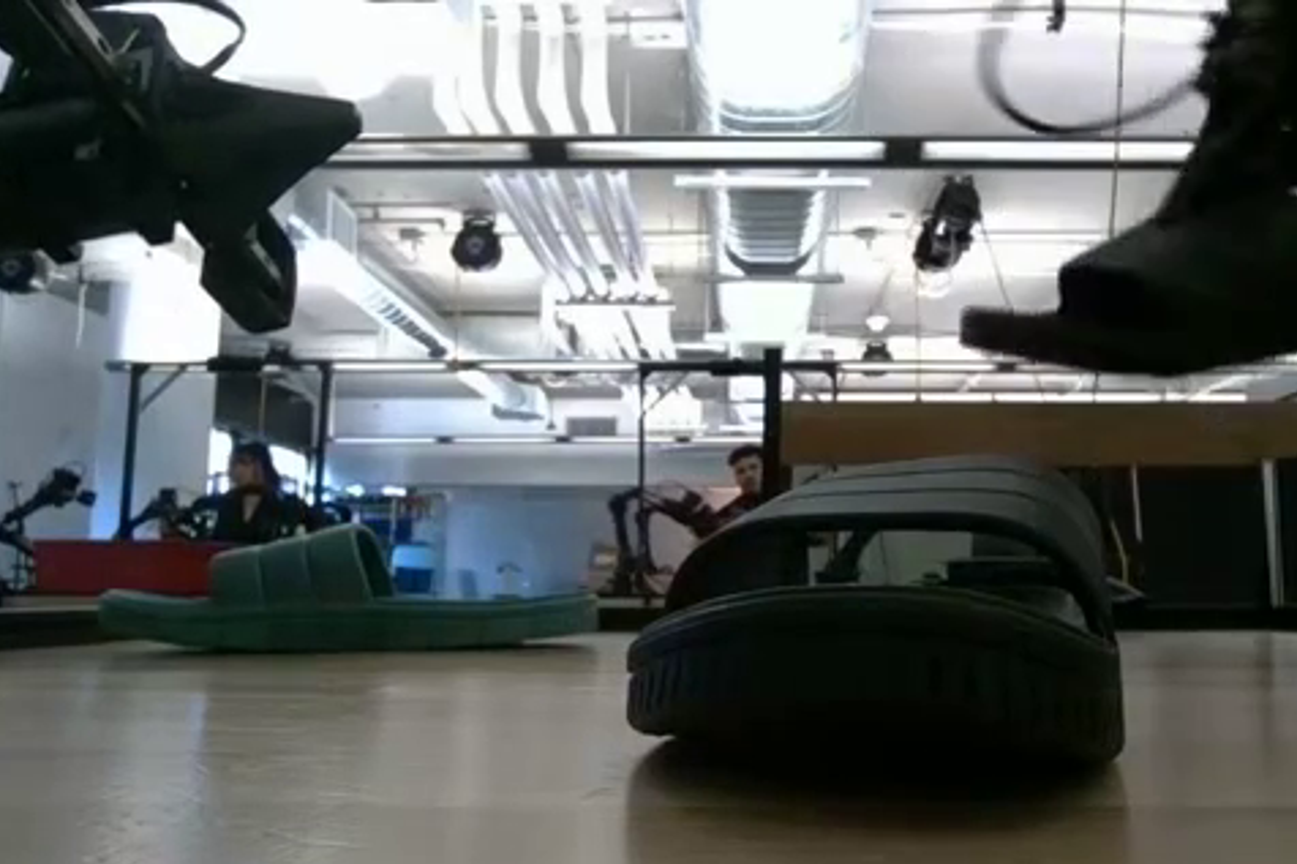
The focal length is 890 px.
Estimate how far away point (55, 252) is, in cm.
39.3
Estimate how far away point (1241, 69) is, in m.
0.382
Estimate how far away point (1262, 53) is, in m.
0.363
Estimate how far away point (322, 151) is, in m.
0.397
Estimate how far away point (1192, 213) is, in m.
0.395
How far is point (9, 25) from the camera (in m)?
0.309
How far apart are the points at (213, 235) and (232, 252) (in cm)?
3.1
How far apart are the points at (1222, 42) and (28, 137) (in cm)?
53.8
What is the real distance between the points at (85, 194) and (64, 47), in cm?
7.3
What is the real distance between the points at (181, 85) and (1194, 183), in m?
0.436
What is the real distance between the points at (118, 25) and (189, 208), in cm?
9.4
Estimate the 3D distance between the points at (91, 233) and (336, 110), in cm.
12.0
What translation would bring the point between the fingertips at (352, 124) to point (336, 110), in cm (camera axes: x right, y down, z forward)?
-0.6, -0.4, -0.4
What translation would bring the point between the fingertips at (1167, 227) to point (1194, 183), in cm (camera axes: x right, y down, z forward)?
0.4, -1.4, -1.6
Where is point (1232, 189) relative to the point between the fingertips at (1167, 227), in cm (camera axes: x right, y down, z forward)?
2.3, -1.3, -1.2
